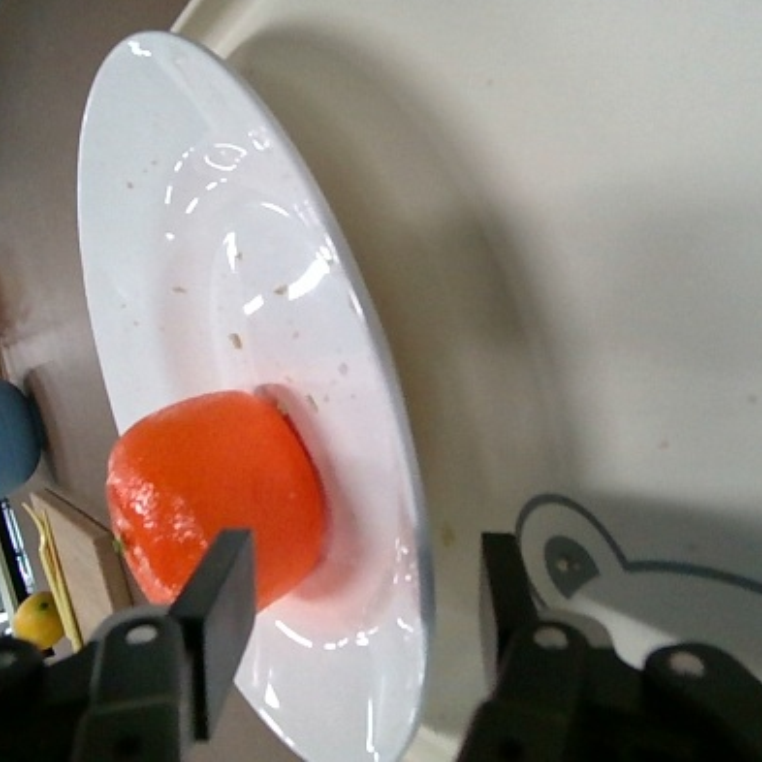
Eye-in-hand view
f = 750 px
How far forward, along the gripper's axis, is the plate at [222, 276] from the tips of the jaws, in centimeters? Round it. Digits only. 11
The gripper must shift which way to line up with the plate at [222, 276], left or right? left
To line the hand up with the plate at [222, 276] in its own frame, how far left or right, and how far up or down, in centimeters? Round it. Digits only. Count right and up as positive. (-6, 6)
